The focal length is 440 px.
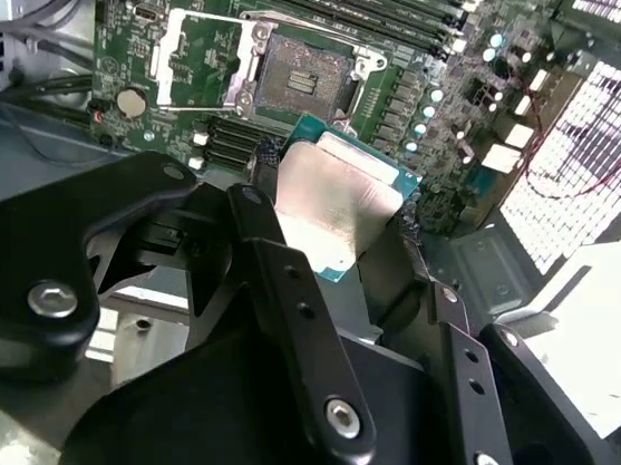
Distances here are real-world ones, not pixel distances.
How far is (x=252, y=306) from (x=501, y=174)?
0.297 metres

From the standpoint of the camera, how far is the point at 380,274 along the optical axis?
144 millimetres

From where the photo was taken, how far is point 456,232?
37.5 centimetres

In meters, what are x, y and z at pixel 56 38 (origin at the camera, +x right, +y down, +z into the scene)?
(-0.180, -0.138, 0.304)

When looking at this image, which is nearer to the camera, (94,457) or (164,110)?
(94,457)

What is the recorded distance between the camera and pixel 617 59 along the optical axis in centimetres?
25.3

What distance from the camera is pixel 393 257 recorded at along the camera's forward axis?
142mm

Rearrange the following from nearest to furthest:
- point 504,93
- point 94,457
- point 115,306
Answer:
point 94,457, point 115,306, point 504,93

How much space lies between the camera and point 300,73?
304 millimetres

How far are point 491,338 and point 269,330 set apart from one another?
0.216ft

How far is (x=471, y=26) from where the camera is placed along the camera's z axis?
27.2 centimetres

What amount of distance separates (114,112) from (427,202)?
25.4 centimetres

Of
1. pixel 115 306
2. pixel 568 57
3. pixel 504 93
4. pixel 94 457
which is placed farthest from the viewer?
pixel 504 93

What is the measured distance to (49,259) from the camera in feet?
0.214

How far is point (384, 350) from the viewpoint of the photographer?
92mm

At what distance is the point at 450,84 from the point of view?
1.024 ft

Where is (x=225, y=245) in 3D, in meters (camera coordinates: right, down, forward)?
(-0.020, 0.003, 0.105)

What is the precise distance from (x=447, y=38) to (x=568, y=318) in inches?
7.25

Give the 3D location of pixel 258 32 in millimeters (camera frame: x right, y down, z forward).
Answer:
(-34, -130, 285)

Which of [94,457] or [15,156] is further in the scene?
[15,156]

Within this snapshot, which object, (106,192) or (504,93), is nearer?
(106,192)

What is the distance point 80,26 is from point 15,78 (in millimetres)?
68

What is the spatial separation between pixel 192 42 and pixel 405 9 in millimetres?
141
